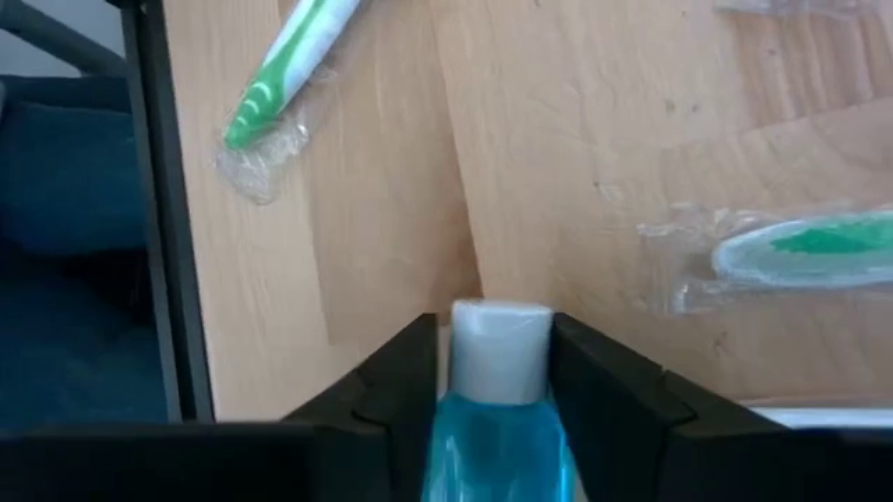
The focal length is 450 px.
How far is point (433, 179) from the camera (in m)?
0.101
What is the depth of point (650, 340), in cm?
9.0
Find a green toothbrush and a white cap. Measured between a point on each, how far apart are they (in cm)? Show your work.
Green toothbrush: pixel (283, 70), depth ≈ 10.8 cm
White cap: pixel (500, 328), depth ≈ 8.4 cm
Gap in the image plane ≈ 7.6 cm
Depth gap = 10.8 - 8.4 = 2.4 cm
Straight-line distance = √(gap in the image plane² + depth gap²) = √(7.6² + 2.4²) = 8.0 cm
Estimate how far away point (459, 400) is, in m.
0.088
